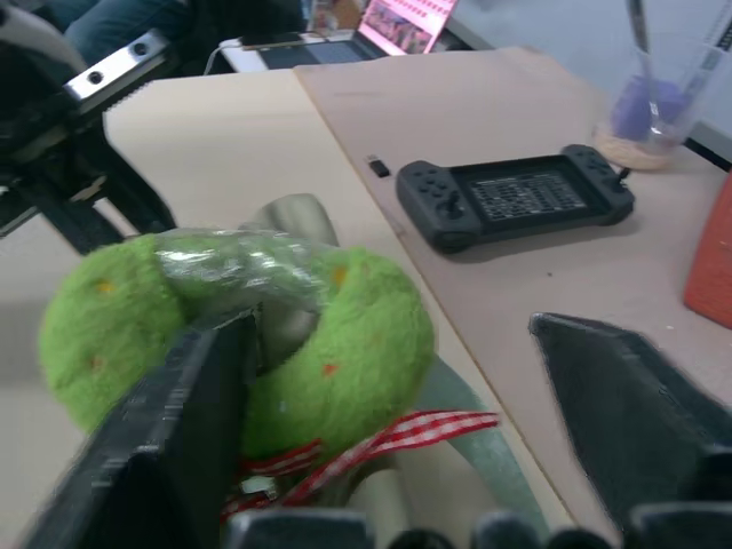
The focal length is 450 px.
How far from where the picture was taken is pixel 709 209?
18.00 inches

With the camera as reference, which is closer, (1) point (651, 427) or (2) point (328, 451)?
(1) point (651, 427)

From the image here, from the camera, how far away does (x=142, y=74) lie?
177mm

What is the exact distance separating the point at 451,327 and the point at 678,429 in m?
0.262

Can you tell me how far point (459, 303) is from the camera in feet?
1.113

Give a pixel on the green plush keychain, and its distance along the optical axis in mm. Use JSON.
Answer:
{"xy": [361, 343], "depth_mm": 93}

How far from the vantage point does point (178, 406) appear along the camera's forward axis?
2.45 inches

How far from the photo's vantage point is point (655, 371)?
0.228ft

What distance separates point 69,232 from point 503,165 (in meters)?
0.354

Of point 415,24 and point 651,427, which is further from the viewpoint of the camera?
point 415,24

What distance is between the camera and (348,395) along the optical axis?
9.1 cm

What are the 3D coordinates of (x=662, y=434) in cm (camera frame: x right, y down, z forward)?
(4.2, 2.2, 6.3)

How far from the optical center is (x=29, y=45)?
16.0 cm

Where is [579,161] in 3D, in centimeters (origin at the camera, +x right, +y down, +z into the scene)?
(20.6, -10.8, 43.1)

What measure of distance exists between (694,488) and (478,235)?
12.04 inches

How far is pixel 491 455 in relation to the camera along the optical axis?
251 millimetres

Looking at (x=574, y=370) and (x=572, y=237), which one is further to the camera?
(x=572, y=237)

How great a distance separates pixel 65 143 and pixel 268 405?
0.146 meters
